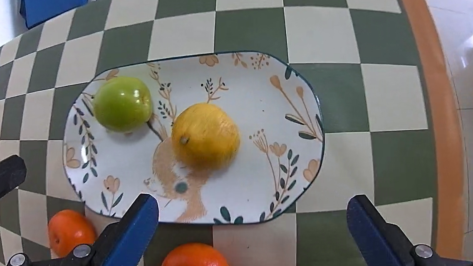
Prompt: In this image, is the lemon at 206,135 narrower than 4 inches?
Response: yes

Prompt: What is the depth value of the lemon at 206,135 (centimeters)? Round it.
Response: approximately 19 centimeters

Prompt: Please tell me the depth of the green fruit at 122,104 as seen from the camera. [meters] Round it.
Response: approximately 0.21 meters

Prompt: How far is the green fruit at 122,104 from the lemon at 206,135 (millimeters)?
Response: approximately 87 millimeters

